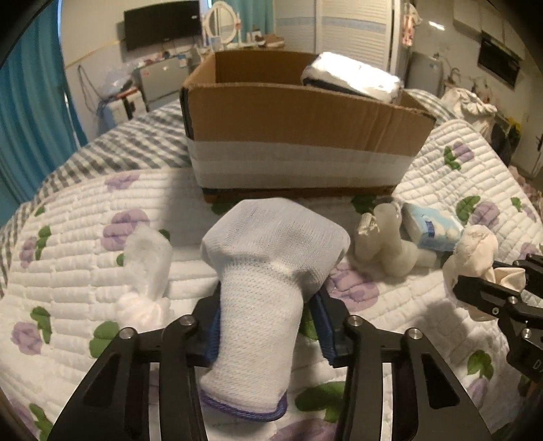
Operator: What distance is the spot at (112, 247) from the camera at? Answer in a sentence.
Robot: That's 5.3 inches.
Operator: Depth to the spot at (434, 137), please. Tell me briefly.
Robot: Roughly 9.0 inches.
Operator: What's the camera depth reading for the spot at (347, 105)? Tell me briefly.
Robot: Somewhere near 4.5 inches.
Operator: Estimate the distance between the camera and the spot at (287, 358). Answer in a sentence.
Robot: I'd estimate 3.0 inches.
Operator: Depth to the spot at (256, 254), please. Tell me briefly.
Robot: Maybe 3.5 inches.
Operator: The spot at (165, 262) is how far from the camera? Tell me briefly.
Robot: Approximately 4.3 inches.
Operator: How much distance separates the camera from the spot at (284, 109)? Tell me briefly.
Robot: 4.5 inches.
